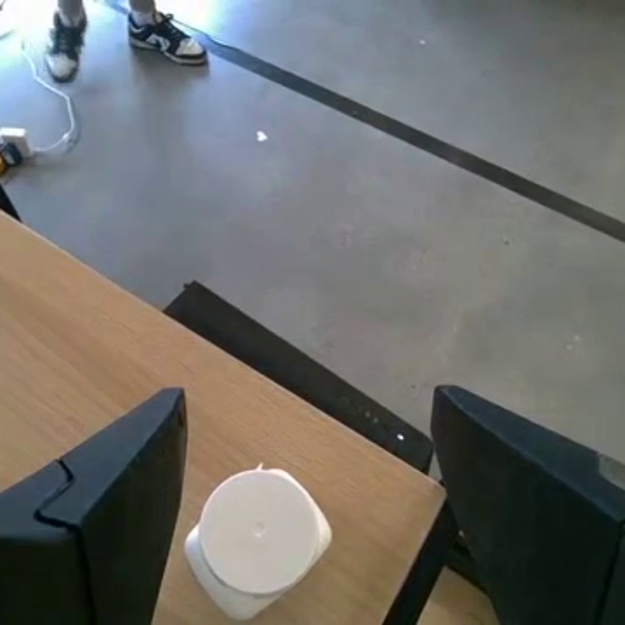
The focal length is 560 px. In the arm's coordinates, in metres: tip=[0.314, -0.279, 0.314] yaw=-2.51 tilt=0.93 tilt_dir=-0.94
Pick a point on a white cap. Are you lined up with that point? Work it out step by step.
White cap: at (259, 521)
Where the gripper would land if lowered vertically: (299, 517)
Error right in the picture ~ -0.013 m
Error up in the picture ~ -0.001 m
Picture right, in the arm's axes = (cos(yaw), sin(yaw)) = (cos(-2.51), sin(-2.51)) = (-0.807, -0.590)
Picture up, in the arm's axes = (-sin(yaw), cos(yaw)) = (0.590, -0.807)
Move = error right * picture right + error up * picture up = -0.013 * (-0.807, -0.590) + (-0.001) * (0.590, -0.807) = (0.010, 0.008) m
Goal = tip + move = (0.314, -0.279) + (0.010, 0.008) = (0.324, -0.271) m
Length of the move = sqrt(0.010**2 + 0.008**2) = 0.013 m
Lined up (within 0.02 m)? 0.013 < 0.02, so yes
